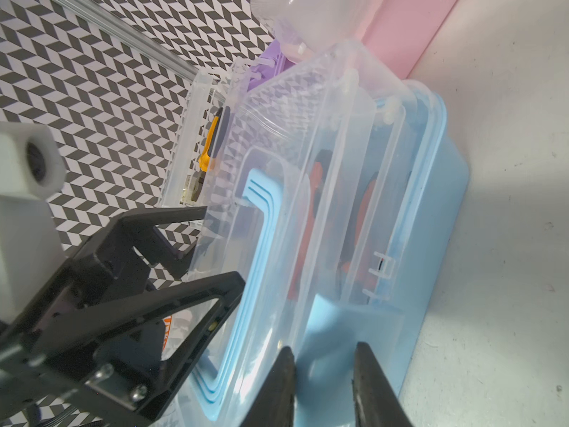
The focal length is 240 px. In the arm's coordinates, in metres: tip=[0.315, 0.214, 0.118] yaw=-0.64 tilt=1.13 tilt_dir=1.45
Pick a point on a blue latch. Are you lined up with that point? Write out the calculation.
Blue latch: at (339, 333)
Where the gripper would land if it went straight down: (423, 350)
Gap right in the image ≈ 0.015 m, ignoring height (the point only appears left of the landing spot because of the viewpoint)
Gap up in the image ≈ 0.008 m
Image right, in the arm's axes = (cos(yaw), sin(yaw)) = (cos(-0.64), sin(-0.64)) = (0.802, -0.597)
Image up, in the arm's axes = (-sin(yaw), cos(yaw)) = (0.597, 0.802)
Move = gap right × image right + gap up × image up = 0.015 × (0.802, -0.597) + 0.008 × (0.597, 0.802) = (0.017, -0.003) m
New position = tip + move = (0.315, 0.214) + (0.017, -0.003) = (0.332, 0.211) m
Distance to move = √(0.017² + (-0.003)²) = 0.017 m
Lined up (within 0.02 m)? 0.017 < 0.02, so yes
